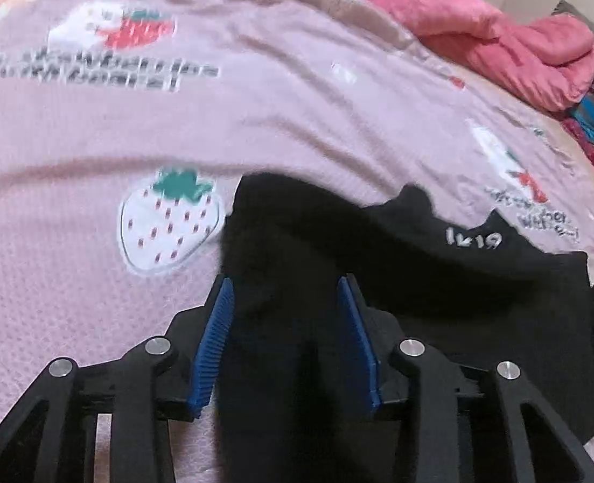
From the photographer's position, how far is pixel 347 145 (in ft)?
0.90

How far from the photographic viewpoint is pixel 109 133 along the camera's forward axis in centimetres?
19.2

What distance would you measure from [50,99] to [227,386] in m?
0.24

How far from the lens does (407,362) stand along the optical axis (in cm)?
7.4

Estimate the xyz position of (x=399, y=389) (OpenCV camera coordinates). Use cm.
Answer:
(2.4, 3.5, 7.0)

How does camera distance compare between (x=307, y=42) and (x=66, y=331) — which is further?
(x=307, y=42)

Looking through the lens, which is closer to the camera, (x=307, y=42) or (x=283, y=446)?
(x=283, y=446)

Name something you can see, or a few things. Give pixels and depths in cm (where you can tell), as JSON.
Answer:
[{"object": "pink strawberry bedspread", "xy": [68, 184], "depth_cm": 16.2}, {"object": "small black garment", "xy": [445, 270]}]

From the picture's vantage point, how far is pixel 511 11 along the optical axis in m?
1.80

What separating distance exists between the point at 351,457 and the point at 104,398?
0.11 m

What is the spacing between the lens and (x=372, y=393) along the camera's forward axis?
0.07m

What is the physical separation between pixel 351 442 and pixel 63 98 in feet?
0.97

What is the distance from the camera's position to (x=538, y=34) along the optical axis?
2.986 feet

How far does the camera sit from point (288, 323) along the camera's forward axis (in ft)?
0.51

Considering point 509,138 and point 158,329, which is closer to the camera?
point 158,329

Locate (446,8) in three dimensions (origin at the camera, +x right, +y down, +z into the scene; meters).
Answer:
(0.364, -0.534, 0.580)

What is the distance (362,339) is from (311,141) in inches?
8.01

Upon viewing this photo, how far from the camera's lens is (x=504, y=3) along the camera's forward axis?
72.41 inches
